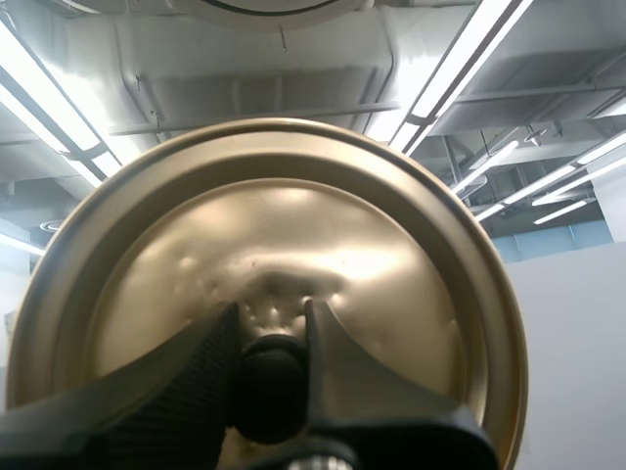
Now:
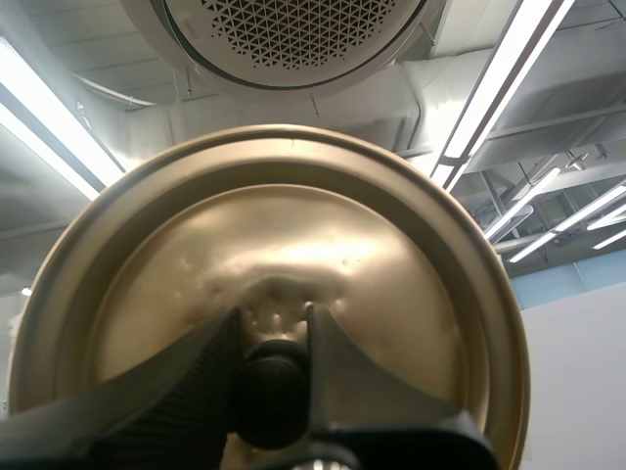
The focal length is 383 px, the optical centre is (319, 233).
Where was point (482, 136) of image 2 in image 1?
[451, 98]
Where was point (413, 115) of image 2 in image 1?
[385, 65]
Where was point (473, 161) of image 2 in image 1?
[439, 123]
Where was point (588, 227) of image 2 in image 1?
[533, 203]
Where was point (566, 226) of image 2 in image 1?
[514, 200]
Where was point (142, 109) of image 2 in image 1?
[83, 16]
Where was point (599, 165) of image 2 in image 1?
[553, 143]
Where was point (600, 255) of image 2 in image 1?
[538, 229]
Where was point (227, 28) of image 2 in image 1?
out of view
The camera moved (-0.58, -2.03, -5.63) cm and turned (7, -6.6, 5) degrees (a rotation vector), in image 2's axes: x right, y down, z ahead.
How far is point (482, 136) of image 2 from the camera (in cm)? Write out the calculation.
Same point in image 1: (451, 98)
Lens distortion: small
With the camera's turn undone = (451, 98) rotated by (-7, 6.6, -5) degrees = (486, 131)
Parallax in y = 131 - 136 = -5 px, too small to triangulate
Depth by eye: about 218.3 cm
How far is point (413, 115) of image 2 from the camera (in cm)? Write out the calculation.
Same point in image 1: (385, 65)
Lens distortion: small
With the camera's turn undone = (385, 65) rotated by (-7, 6.6, -5) degrees = (415, 108)
Parallax in y = 108 - 115 = -7 px, too small to triangulate
Depth by eye: about 210.7 cm
